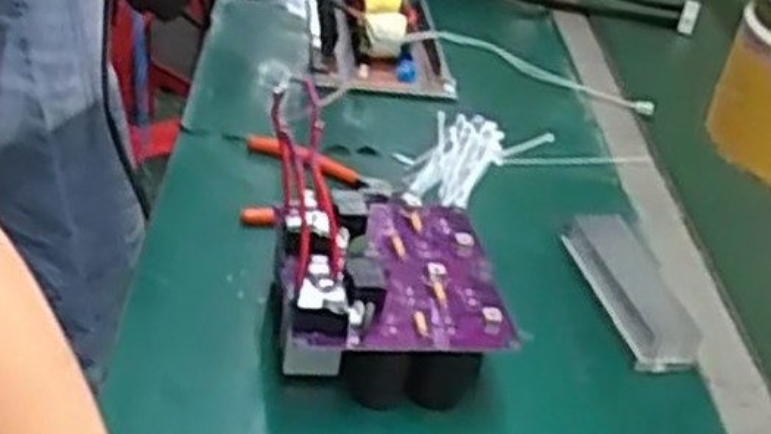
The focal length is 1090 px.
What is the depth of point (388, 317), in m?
0.677
